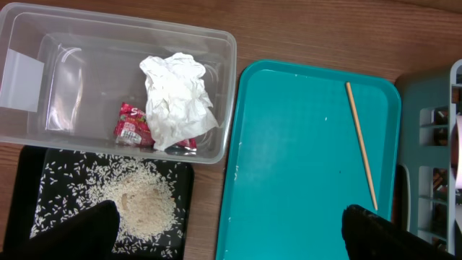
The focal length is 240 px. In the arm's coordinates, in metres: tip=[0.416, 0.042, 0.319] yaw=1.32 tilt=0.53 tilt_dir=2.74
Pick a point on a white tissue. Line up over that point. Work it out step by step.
White tissue: at (180, 119)
Going straight down, the gripper lands at: (215, 162)
Offset right in the picture: about -0.056 m
Offset up in the picture: about 0.070 m
Picture right, in the arm's axes = (cos(yaw), sin(yaw)) = (cos(1.32), sin(1.32)) = (0.248, 0.969)
Picture up, in the arm's axes = (-sin(yaw), cos(yaw)) = (-0.969, 0.248)
Move = offset right * picture right + offset up * picture up = -0.056 * (0.248, 0.969) + 0.070 * (-0.969, 0.248) = (-0.082, -0.037) m
Goal = tip + move = (0.416, 0.042) + (-0.082, -0.037) = (0.334, 0.005) m
Distance to move = sqrt((-0.082)^2 + (-0.037)^2) = 0.090 m
Already lined up (within 0.02 m)? 0.090 >= 0.02, so no
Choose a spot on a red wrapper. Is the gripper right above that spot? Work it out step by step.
Red wrapper: at (132, 133)
Going straight down, the gripper lands at: (215, 162)
Offset right in the picture: about -0.134 m
Offset up in the picture: about 0.047 m
Picture right, in the arm's axes = (cos(yaw), sin(yaw)) = (cos(1.32), sin(1.32)) = (0.248, 0.969)
Picture up, in the arm's axes = (-sin(yaw), cos(yaw)) = (-0.969, 0.248)
Move = offset right * picture right + offset up * picture up = -0.134 * (0.248, 0.969) + 0.047 * (-0.969, 0.248) = (-0.079, -0.118) m
Goal = tip + move = (0.416, 0.042) + (-0.079, -0.118) = (0.337, -0.076) m
Distance to move = sqrt((-0.079)^2 + (-0.118)^2) = 0.142 m
Lined up (within 0.02 m)? 0.142 >= 0.02, so no
